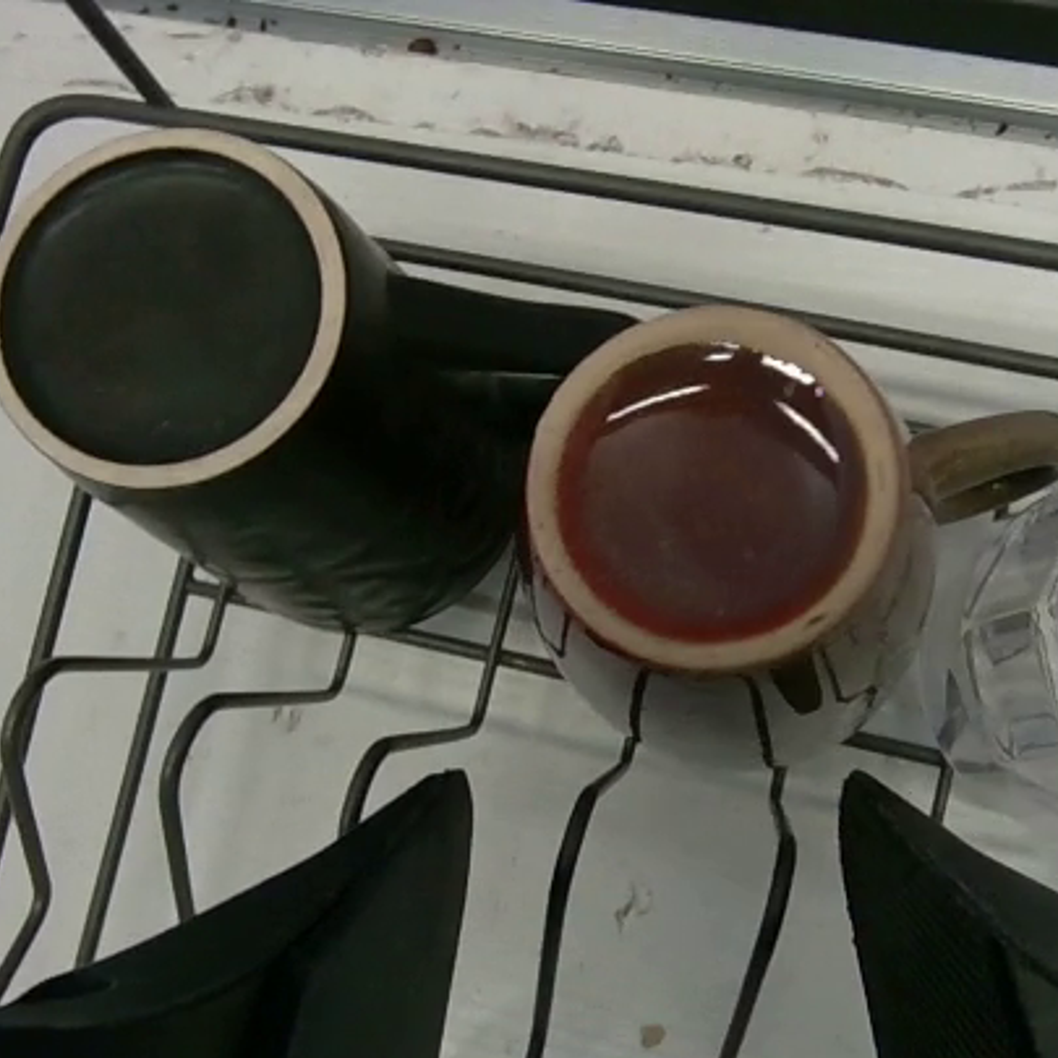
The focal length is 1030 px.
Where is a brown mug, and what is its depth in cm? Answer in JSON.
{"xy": [737, 510], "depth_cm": 11.7}
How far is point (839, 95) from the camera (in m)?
0.23
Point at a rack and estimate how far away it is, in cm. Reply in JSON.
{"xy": [954, 241], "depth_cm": 20.8}
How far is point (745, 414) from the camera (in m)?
0.12
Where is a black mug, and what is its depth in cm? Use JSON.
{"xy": [309, 416], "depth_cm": 13.6}
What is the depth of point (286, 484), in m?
0.14
